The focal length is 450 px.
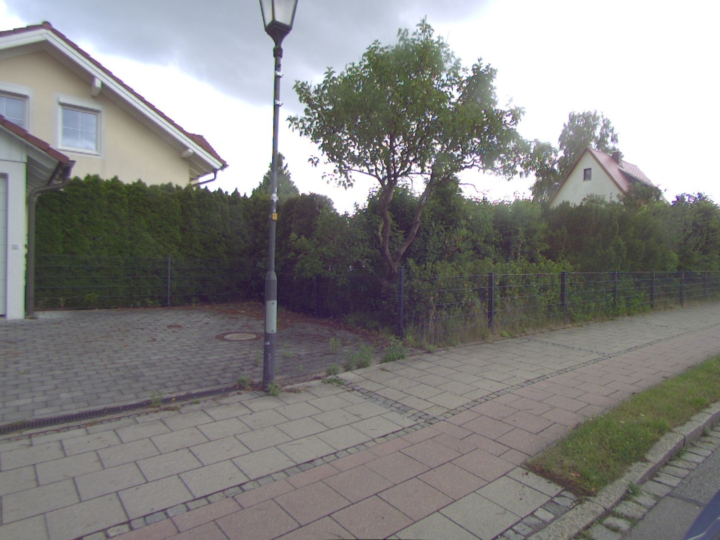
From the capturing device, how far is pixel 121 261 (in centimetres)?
969

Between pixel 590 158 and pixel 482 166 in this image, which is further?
pixel 590 158

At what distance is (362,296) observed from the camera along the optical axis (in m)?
9.91

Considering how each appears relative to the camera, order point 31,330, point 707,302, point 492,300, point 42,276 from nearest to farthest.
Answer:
point 31,330 → point 492,300 → point 42,276 → point 707,302

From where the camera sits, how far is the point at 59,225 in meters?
9.08

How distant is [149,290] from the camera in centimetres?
998

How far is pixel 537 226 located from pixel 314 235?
18.6ft

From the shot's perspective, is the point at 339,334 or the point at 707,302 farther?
the point at 707,302

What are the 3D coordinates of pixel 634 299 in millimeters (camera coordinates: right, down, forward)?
(6982, 724, 11111)

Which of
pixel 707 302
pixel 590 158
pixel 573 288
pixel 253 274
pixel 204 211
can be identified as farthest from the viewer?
pixel 590 158

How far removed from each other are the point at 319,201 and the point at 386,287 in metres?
2.78

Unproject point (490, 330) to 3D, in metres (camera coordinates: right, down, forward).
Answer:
(2.21, 0.99, 7.46)

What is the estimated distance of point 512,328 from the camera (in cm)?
784

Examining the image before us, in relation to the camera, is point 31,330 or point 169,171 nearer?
point 31,330

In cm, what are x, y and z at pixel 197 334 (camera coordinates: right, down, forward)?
(-259, 98, 725)

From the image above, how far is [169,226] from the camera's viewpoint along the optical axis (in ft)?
33.8

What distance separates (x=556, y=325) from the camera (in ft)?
28.5

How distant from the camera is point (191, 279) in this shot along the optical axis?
10607 millimetres

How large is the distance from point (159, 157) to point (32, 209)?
6.46 metres

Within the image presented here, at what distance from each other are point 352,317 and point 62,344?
4.49m

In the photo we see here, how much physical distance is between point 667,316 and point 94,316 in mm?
12476

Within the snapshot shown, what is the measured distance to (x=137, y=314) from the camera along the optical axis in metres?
8.64

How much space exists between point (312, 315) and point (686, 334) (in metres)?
7.34
